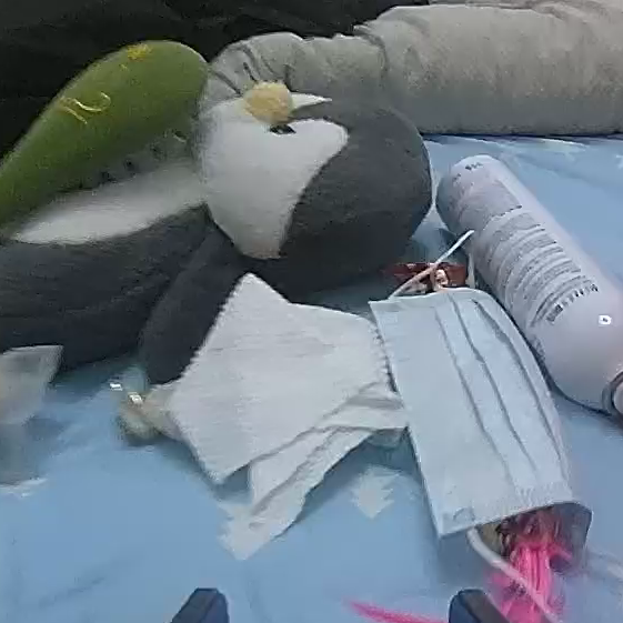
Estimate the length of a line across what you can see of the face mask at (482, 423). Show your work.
Actual size ≈ 6.5 cm
Endpoints: (413, 444), (553, 403)
Apparent size = √((553 − 413)² + (444 − 403)²) = 146 px
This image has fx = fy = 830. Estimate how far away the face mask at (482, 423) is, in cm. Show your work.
Depth = focal length × actual size ÷ apparent size = 830 × 6.5 ÷ 146 = 37.0 cm
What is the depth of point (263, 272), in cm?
47.2
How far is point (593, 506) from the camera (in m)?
0.35
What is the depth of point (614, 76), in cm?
62.3
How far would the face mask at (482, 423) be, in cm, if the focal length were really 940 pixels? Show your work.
Depth = focal length × actual size ÷ apparent size = 940 × 6.5 ÷ 146 = 41.8 cm
